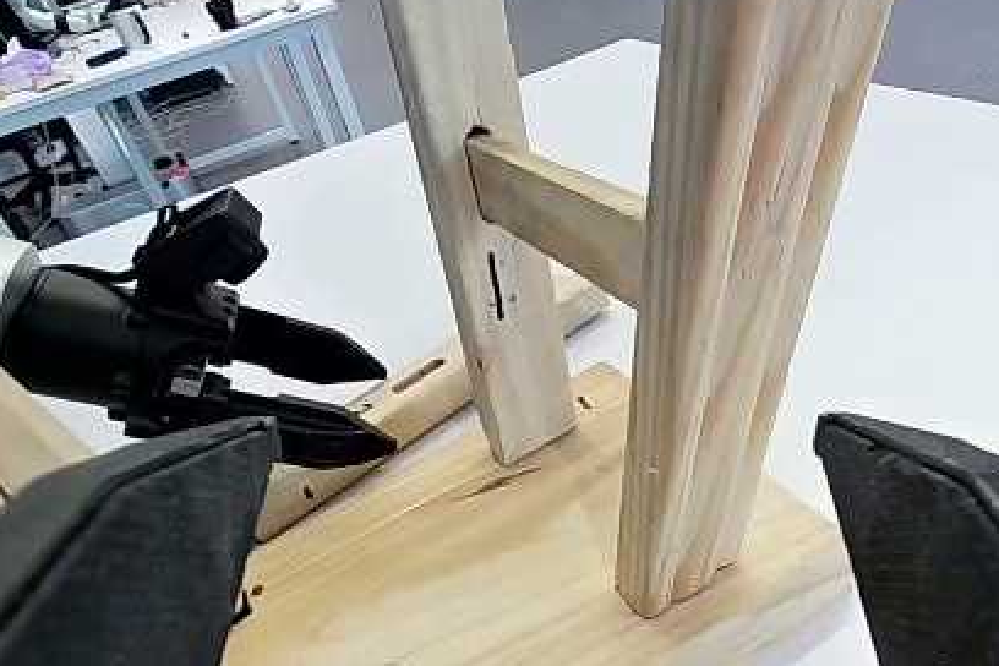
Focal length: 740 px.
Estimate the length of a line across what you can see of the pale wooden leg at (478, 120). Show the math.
Physical span ≈ 3.4 cm
Opposite edges: (412, 134), (520, 112)
Apparent span = √((520 - 412)² + (134 - 112)²) = 110 px
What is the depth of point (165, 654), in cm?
7.2
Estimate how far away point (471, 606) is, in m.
0.251
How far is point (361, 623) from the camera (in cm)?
25.8
